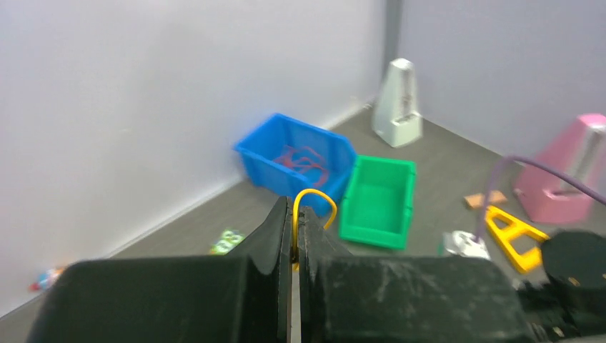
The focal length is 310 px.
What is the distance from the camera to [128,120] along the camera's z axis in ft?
1.847

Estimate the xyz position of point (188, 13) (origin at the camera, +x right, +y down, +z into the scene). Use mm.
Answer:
(-201, -278, 536)

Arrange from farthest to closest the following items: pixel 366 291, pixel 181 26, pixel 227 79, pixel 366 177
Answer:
1. pixel 366 177
2. pixel 227 79
3. pixel 181 26
4. pixel 366 291

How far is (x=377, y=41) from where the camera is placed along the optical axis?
0.859m

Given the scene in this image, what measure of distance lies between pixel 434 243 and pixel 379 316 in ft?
2.017

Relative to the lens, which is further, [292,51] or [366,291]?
[292,51]

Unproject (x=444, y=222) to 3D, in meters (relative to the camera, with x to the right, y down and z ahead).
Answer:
(0.281, 0.100, 0.613)

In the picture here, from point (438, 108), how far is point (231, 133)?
574 millimetres

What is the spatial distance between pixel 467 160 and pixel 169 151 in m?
0.672

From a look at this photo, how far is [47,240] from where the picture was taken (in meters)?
0.578

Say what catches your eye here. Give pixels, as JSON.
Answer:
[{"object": "yellow cable", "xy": [296, 219]}]

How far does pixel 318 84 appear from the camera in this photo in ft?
2.644

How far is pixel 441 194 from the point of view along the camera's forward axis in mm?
667

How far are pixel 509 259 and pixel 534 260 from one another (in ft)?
0.115

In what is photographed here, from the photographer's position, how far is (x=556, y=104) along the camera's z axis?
631 millimetres

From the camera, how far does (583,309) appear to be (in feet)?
0.884

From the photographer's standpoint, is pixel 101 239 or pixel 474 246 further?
pixel 101 239

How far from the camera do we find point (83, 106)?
19.99 inches
